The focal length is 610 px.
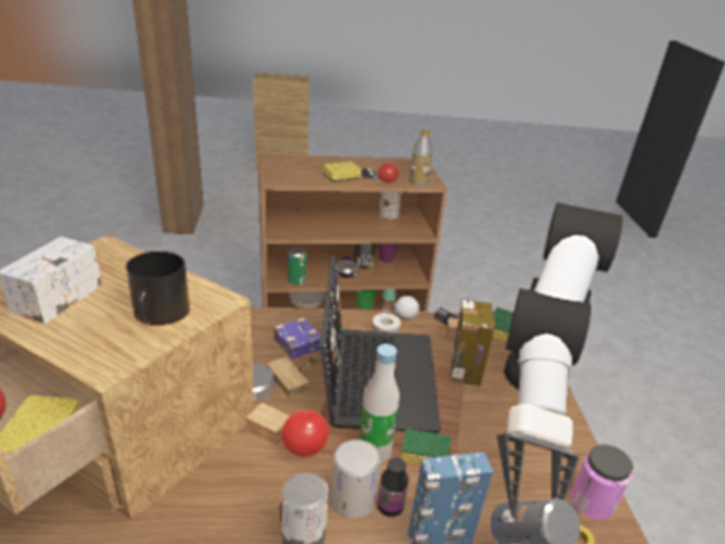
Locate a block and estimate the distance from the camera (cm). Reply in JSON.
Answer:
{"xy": [266, 424], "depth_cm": 107.3}

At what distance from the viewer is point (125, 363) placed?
0.845 m

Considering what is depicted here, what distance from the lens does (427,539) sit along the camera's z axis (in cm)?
88.2

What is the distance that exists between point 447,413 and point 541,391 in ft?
1.104

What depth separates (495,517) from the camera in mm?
843

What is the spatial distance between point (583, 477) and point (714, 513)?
1.264m

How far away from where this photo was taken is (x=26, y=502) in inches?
30.60

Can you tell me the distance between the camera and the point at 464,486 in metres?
0.831

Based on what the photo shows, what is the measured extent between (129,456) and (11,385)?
24.3 cm

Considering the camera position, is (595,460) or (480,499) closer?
(480,499)

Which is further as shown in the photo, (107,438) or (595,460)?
(595,460)

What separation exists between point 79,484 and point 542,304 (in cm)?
76.9

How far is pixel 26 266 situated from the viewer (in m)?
0.905

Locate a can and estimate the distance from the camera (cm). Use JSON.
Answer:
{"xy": [304, 515], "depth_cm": 82.7}

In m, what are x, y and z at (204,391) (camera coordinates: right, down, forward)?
(-0.252, 0.192, 0.974)

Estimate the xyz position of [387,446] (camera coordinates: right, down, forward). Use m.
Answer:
(0.044, 0.306, 1.038)

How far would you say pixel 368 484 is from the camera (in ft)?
2.987

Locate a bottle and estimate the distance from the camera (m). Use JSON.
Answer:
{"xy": [392, 488], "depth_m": 0.919}

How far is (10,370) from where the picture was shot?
994mm
